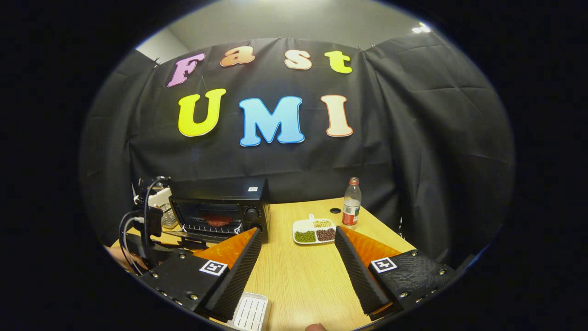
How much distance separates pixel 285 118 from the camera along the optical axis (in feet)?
2.376

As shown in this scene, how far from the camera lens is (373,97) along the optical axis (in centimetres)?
76.7

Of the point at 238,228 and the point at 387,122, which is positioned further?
the point at 387,122

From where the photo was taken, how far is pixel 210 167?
71.8 cm

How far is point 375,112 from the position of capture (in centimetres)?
77.8

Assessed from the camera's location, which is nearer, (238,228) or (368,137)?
(238,228)

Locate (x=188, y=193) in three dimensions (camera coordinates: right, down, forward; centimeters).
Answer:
(-36.4, 9.5, 39.8)

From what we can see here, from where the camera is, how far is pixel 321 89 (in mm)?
726

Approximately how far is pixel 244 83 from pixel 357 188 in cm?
81.5

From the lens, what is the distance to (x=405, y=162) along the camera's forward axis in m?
0.681

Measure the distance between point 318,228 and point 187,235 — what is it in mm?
472

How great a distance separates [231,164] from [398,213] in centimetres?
105.6

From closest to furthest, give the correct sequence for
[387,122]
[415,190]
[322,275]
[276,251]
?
[322,275] < [276,251] < [415,190] < [387,122]

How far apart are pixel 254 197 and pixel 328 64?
0.975m

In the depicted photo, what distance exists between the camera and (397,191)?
76.1cm

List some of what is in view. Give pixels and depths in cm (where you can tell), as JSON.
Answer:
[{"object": "meat", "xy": [217, 220]}, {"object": "water bottle", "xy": [351, 207]}, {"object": "wooden table", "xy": [298, 276], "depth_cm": 27.3}, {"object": "white slotted tray", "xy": [251, 314]}]

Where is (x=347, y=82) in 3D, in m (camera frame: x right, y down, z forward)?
(0.328, -0.618, 0.739)

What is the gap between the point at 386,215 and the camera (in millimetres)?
767
